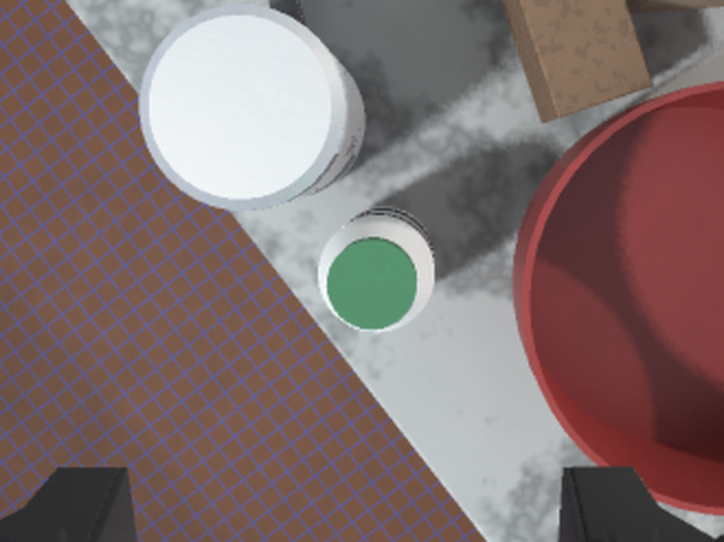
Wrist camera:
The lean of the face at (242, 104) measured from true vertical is 90°.
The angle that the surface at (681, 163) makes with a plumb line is 90°.
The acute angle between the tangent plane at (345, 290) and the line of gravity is 90°.
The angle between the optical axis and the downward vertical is 7°.
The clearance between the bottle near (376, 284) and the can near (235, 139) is 1.7 centimetres.
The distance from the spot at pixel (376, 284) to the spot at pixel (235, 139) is 6.6 centimetres.
